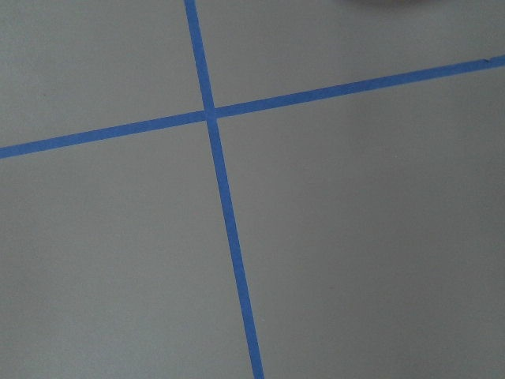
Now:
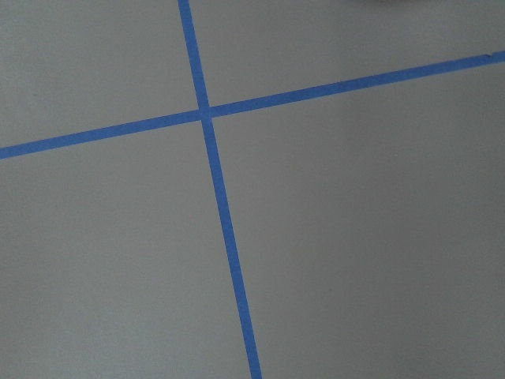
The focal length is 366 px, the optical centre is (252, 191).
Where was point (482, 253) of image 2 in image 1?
[480, 253]
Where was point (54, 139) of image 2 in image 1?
[62, 137]
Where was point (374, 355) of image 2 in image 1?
[373, 353]
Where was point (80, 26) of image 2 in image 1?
[89, 28]
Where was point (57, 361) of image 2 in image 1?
[62, 355]
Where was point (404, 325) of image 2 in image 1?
[403, 323]
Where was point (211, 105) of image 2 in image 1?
[216, 106]
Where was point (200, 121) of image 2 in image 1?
[205, 122]
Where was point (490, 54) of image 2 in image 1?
[488, 59]
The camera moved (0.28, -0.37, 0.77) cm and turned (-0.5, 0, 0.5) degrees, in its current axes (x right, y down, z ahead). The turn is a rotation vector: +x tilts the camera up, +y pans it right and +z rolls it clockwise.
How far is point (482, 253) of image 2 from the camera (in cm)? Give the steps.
In image 1: (480, 253)
Lens distortion: small
Without the rotation = (480, 253) rotated by (0.5, 0, -0.5) degrees = (480, 248)
Shift in y = 248 - 253 = -5 px, too small to triangulate
Depth by eye: about 33.8 cm
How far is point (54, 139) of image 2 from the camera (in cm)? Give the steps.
In image 1: (62, 137)
Lens distortion: small
Without the rotation = (62, 137) rotated by (0.5, 0, -0.5) degrees = (61, 135)
Shift in x = 61 - 54 = 7 px, too small to triangulate
Depth by eye: about 33.0 cm
